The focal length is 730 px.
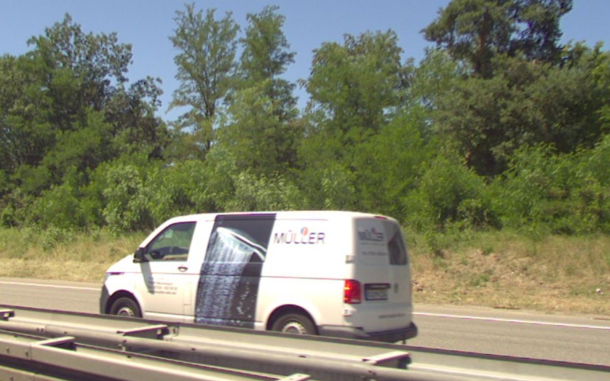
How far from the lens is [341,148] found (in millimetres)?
37149

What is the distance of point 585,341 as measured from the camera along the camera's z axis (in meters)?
7.47

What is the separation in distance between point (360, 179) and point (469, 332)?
2881 cm

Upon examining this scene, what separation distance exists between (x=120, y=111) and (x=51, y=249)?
31.2 meters

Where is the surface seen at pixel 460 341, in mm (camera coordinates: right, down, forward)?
(1584, 1539, 7949)

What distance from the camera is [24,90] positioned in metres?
57.6

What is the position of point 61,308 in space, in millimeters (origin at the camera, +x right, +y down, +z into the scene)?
(-5549, 2618, 15870)

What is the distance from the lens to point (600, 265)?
24.6 feet

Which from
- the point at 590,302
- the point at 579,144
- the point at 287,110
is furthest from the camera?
the point at 287,110

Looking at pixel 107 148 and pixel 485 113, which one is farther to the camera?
pixel 107 148

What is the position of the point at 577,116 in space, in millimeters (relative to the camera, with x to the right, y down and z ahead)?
(11916, -3173, 35405)

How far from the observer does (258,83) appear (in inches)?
1772

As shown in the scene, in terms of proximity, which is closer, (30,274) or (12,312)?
(12,312)

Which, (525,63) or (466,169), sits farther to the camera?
(525,63)

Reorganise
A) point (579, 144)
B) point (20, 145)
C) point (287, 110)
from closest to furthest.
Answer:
point (579, 144), point (287, 110), point (20, 145)

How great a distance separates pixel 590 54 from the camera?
38.6m

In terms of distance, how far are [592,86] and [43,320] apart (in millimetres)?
25836

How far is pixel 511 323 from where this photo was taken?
25.5ft

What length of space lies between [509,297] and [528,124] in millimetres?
25861

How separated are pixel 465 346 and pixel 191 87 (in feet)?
147

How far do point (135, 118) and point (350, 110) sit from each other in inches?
1329

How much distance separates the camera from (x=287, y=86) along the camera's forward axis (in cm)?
5233

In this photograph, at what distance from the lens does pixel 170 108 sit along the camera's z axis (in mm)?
50898
